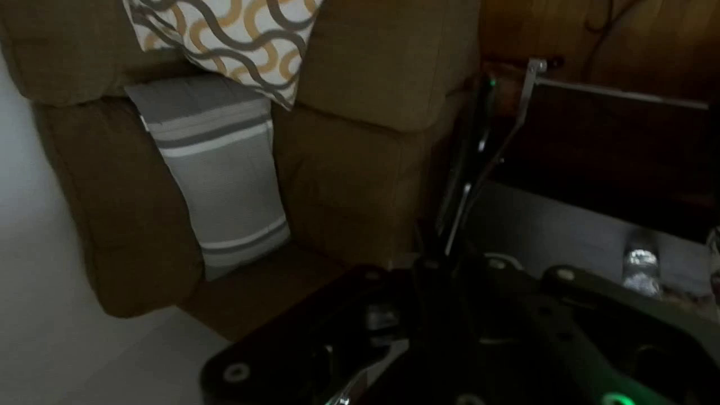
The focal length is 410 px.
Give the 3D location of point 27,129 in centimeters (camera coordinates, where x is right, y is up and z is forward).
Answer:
(-81.6, 18.1, 100.2)

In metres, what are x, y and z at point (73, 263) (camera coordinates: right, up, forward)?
(-0.878, -0.181, 1.250)

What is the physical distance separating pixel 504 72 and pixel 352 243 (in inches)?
26.58

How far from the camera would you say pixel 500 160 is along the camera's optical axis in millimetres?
1000

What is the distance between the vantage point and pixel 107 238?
1.12 metres

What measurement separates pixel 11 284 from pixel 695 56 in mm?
1852

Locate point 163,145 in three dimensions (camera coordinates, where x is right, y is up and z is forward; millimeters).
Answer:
(-493, 144, 1020)

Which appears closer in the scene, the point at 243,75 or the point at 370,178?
the point at 243,75

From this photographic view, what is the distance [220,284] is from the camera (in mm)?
1338

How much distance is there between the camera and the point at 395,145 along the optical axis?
1.01 metres

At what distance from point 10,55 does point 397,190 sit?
0.88 metres

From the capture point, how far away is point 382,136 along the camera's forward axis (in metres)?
1.01

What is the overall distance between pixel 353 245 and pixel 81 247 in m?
0.82

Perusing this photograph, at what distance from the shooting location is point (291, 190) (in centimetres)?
127.4

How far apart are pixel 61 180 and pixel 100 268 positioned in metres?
0.28

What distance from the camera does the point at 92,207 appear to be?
3.485 ft

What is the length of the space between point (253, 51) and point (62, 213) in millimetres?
753

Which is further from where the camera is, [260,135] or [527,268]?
[260,135]

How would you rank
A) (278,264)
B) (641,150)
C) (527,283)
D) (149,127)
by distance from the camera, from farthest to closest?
(278,264) > (641,150) > (149,127) > (527,283)

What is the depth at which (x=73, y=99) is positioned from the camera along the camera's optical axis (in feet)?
3.02

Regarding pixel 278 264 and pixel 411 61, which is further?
pixel 278 264

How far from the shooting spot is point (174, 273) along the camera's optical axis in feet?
4.15

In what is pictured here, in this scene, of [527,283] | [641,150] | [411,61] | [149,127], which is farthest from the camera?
[641,150]
